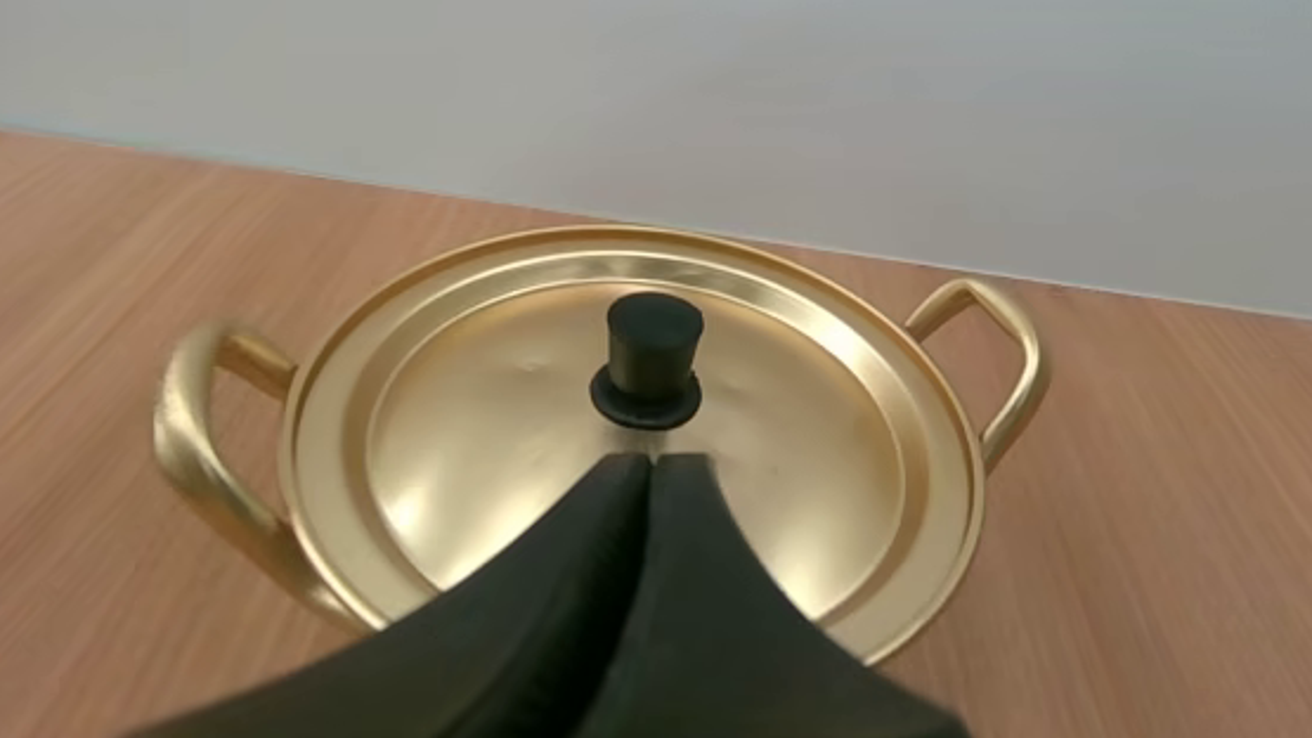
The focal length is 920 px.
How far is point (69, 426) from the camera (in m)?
0.276
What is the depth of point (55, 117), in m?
0.406
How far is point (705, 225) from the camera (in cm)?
43.9
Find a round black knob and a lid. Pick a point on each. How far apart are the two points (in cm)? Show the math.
Round black knob: pixel (648, 384), depth ≈ 22.0 cm
Lid: pixel (447, 412), depth ≈ 22.2 cm
Gap in the image plane ≈ 4.9 cm
Depth gap = 22.2 - 22.0 = 0.2 cm
Total distance = √(gap in the image plane² + depth gap²) = √(4.9² + 0.2²) = 4.9 cm
